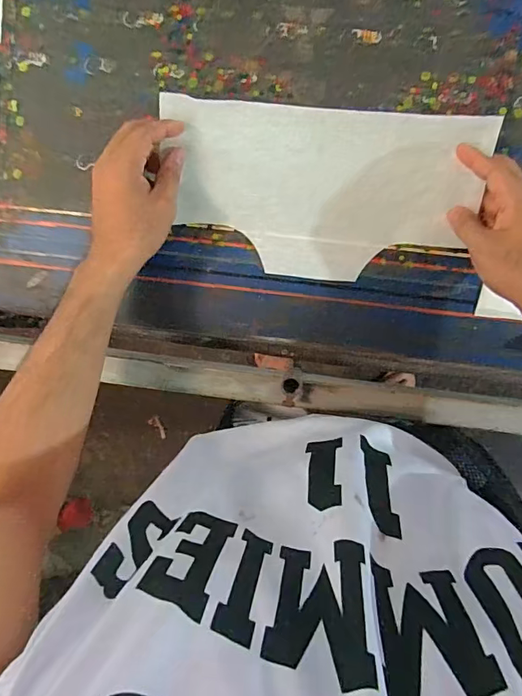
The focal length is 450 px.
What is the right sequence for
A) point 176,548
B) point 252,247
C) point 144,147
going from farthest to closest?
1. point 252,247
2. point 144,147
3. point 176,548

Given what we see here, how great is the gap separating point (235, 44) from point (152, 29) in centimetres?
9.1

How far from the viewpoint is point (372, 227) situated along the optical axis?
0.472 metres

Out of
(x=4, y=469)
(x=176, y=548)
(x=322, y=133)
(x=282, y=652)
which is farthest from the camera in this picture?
(x=322, y=133)

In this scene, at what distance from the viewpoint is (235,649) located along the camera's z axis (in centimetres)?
19.9

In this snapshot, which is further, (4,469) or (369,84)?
(369,84)

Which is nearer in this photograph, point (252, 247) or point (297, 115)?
point (297, 115)

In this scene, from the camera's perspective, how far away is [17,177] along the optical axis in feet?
1.621

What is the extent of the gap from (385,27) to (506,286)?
0.966 feet

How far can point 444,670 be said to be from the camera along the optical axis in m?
0.200

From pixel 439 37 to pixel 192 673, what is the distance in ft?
1.852

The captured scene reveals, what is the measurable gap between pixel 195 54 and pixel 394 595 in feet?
1.693

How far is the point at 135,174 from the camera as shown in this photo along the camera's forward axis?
1.305ft

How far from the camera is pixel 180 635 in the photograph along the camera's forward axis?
201mm

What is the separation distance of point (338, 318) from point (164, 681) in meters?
0.383

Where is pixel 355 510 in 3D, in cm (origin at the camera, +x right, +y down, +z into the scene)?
(6.2, 10.6, 29.5)

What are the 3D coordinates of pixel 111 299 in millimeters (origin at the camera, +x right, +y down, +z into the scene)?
(-137, -45, 413)

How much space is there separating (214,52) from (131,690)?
531mm

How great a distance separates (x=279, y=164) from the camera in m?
0.458

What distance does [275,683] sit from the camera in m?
0.187

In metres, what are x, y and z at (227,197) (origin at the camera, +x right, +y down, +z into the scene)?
(-0.035, -0.157, 0.473)

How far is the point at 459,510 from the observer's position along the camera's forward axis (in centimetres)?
33.0

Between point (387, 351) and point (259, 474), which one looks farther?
point (387, 351)
